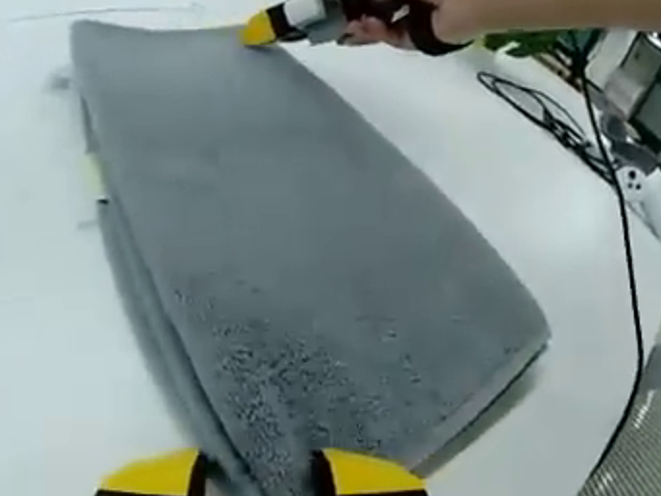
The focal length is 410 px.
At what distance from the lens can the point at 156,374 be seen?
0.133 m

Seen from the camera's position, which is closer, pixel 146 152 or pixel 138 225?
pixel 138 225

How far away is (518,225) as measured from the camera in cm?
31.1

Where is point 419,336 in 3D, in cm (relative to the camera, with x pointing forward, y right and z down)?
(16.6, 3.7, 3.6)

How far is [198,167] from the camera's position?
0.197 meters

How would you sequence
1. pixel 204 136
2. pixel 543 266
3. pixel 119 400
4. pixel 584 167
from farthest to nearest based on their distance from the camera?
pixel 584 167 → pixel 543 266 → pixel 204 136 → pixel 119 400

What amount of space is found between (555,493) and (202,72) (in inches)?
13.08

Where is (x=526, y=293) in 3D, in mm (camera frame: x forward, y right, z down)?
(205, 107, 23)

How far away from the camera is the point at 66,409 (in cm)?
11.0

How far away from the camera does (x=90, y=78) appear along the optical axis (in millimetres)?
217

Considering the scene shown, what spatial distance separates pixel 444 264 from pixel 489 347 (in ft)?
0.157

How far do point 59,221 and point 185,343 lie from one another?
0.092 m

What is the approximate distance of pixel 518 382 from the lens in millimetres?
195

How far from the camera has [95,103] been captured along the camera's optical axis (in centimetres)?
20.4

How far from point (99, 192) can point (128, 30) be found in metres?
0.189

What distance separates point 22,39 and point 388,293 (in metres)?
0.389

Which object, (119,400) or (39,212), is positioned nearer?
(119,400)

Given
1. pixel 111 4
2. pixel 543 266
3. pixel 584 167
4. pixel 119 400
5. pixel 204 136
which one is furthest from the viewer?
pixel 584 167

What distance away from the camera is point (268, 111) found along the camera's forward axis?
0.251 meters

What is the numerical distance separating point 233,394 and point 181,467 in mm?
36

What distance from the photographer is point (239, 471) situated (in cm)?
11.0

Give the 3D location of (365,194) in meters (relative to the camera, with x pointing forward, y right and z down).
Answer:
(0.221, 0.019, -0.029)
